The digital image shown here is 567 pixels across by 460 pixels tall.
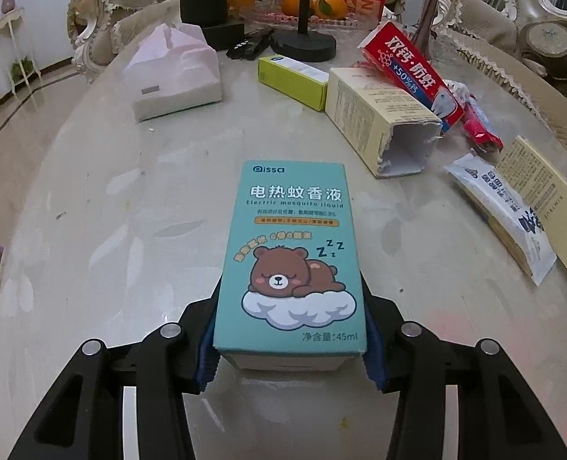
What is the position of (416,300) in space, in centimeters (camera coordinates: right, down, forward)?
(7.1, 3.9, 13.4)

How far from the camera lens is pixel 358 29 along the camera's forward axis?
1.488 ft

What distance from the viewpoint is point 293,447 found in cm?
9.1

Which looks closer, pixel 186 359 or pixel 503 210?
pixel 186 359

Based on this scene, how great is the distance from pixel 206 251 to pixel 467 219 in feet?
0.582

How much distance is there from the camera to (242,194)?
10.6cm

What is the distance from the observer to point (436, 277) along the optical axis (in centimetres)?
14.2

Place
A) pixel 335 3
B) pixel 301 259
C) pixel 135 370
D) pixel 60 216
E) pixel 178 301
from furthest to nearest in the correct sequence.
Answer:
pixel 335 3, pixel 60 216, pixel 178 301, pixel 301 259, pixel 135 370

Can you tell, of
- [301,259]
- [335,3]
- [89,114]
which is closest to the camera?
[301,259]

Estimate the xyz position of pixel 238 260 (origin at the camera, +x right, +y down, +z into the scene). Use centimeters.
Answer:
(-1.5, 1.0, 8.9)

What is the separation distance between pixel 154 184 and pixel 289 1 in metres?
0.515

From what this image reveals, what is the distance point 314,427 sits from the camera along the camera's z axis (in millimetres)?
97

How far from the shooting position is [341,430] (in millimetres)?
96

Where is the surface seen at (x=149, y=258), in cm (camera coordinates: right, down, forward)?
(-7.6, 1.7, 14.4)

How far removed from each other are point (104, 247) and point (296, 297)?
13.2cm

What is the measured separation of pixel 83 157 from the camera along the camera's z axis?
0.197m

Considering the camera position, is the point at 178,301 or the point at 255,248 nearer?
the point at 255,248

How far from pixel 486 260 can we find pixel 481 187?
0.179ft

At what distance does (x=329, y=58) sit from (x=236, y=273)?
1.201 feet

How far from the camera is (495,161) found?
219mm

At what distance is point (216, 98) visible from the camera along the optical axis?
243mm

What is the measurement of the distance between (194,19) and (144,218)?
13.81 inches

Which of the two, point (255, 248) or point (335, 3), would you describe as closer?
point (255, 248)
